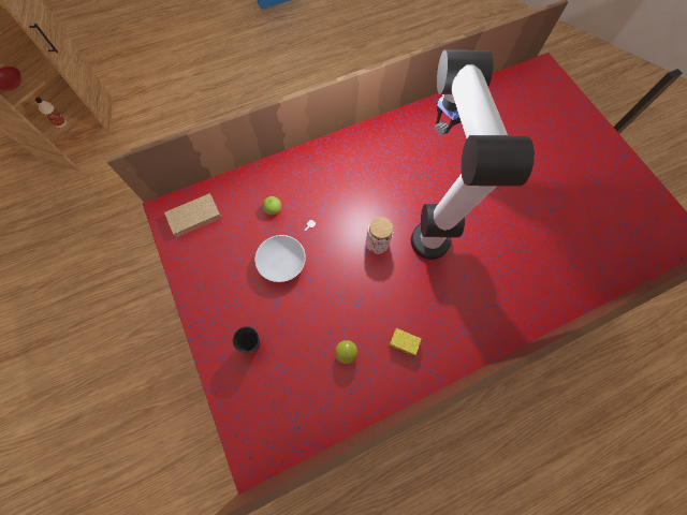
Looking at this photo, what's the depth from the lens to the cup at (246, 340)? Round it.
128 centimeters
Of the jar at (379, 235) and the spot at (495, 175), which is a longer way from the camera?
the jar at (379, 235)
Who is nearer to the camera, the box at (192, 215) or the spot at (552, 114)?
the box at (192, 215)
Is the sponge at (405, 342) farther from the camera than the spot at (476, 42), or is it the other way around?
the spot at (476, 42)
